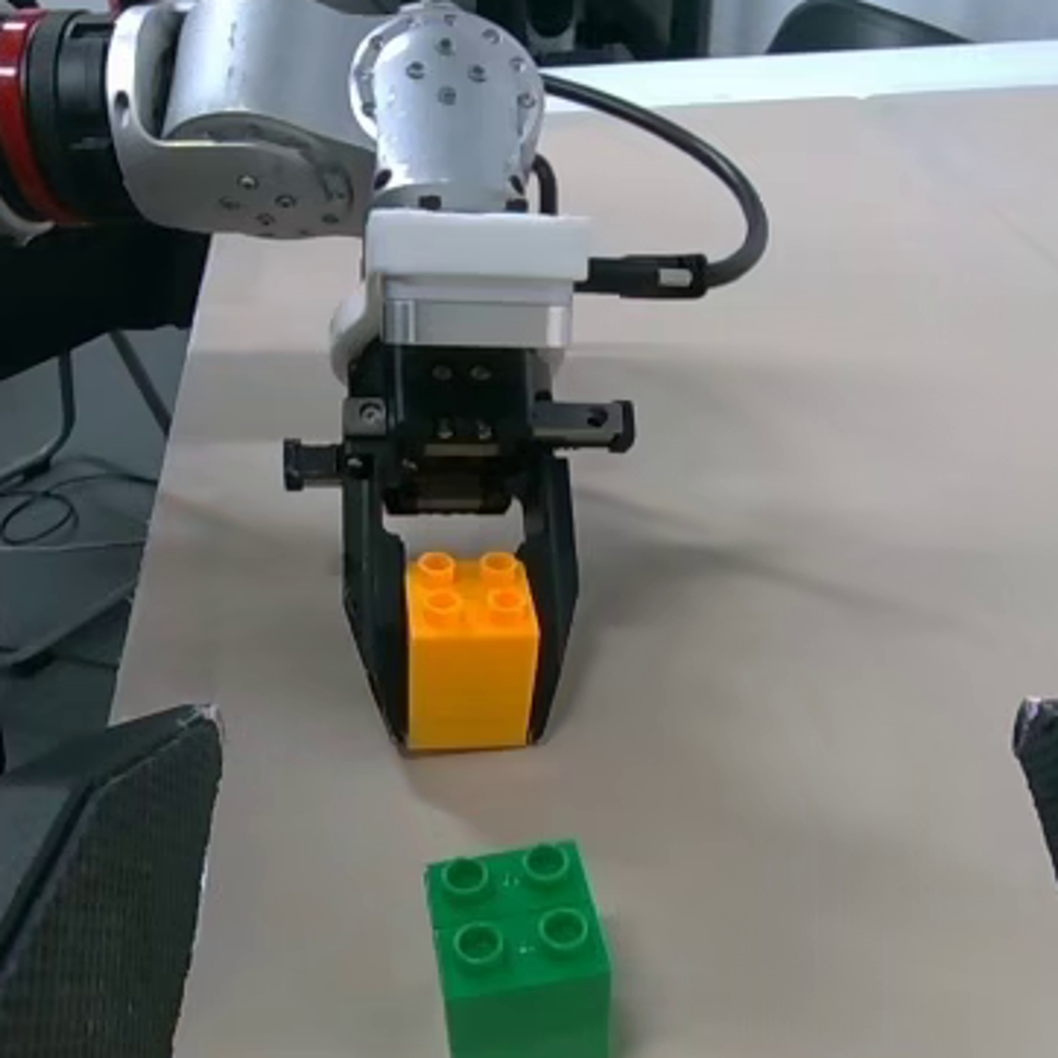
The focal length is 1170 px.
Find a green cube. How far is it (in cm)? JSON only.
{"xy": [521, 957], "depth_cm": 20.1}
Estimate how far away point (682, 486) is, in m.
0.375
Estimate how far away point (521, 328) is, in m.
0.257
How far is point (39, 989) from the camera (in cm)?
6.5
